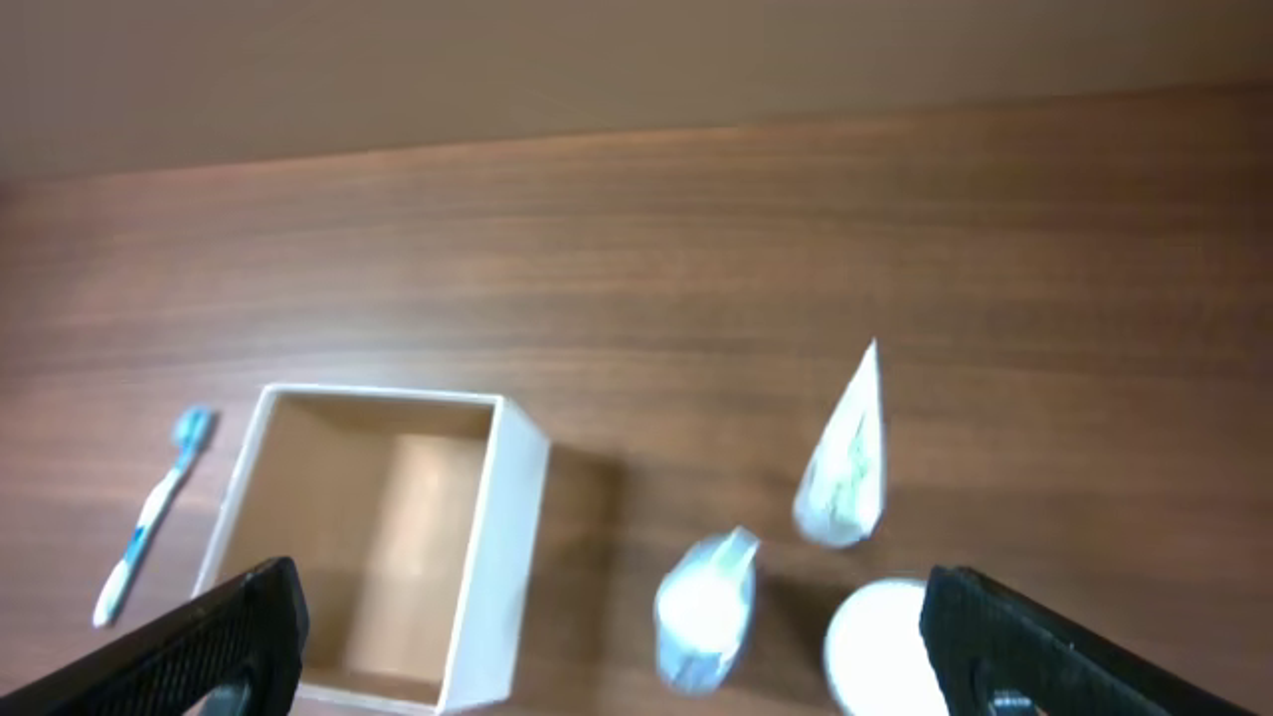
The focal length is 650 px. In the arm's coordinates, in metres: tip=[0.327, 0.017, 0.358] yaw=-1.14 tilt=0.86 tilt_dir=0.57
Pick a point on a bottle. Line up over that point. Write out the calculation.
Bottle: pixel (701, 595)
Going straight down, the gripper lands at: (709, 626)
Gap right in the image ≈ -0.003 m
Gap up in the image ≈ 0.013 m
Image right, in the arm's axes = (cos(yaw), sin(yaw)) = (cos(-1.14), sin(-1.14)) = (0.418, -0.909)
Image up, in the arm's axes = (-sin(yaw), cos(yaw)) = (0.909, 0.418)
Move = gap right × image right + gap up × image up = -0.003 × (0.418, -0.909) + 0.013 × (0.909, 0.418) = (0.011, 0.008) m
Target = tip + move = (0.327, 0.017) + (0.011, 0.008) = (0.338, 0.025) m
Distance to move = √(0.011² + 0.008²) = 0.014 m
Lined up before the move (within 0.02 m)? 0.014 < 0.02, so yes
